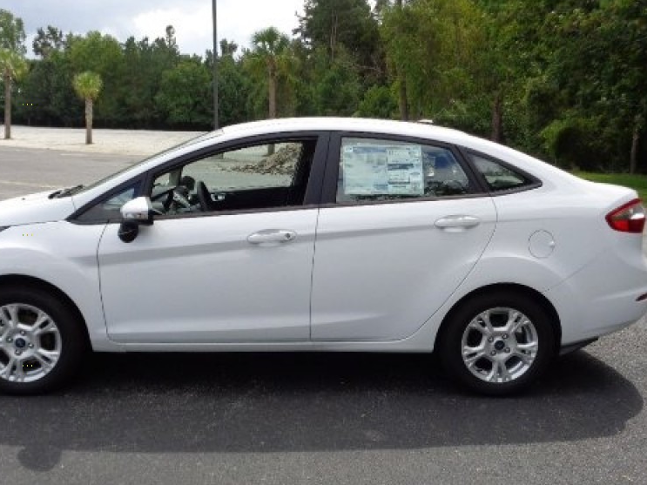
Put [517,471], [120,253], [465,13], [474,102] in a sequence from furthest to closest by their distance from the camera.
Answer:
[474,102]
[465,13]
[120,253]
[517,471]

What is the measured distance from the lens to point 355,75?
56.0m

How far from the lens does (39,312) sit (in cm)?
417

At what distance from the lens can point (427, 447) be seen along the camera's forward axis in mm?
3700

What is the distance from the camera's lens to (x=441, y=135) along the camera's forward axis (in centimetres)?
453

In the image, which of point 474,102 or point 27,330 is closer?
point 27,330

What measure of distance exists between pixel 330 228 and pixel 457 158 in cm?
94

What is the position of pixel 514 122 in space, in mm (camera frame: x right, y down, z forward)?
(11521, -7259, 43478)

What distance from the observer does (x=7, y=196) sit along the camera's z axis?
1489 cm

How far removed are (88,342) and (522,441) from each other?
8.52 feet

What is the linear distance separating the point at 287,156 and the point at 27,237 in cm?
172

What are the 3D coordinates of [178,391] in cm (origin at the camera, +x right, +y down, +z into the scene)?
(-92, 94, 441)

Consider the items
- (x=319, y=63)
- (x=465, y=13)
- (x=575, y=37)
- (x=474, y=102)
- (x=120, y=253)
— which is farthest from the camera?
(x=319, y=63)

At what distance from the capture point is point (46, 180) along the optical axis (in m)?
18.9

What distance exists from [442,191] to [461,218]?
0.77 feet

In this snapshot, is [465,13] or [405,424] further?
[465,13]

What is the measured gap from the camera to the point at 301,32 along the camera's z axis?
74.7 m

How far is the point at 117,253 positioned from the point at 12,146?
4317 cm

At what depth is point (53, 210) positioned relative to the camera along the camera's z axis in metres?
4.26

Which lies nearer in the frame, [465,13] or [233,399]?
[233,399]

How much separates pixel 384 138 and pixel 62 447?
2.58m

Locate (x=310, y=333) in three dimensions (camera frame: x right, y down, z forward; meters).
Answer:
(-0.08, 0.55, 4.26)

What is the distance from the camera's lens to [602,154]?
32.5 meters
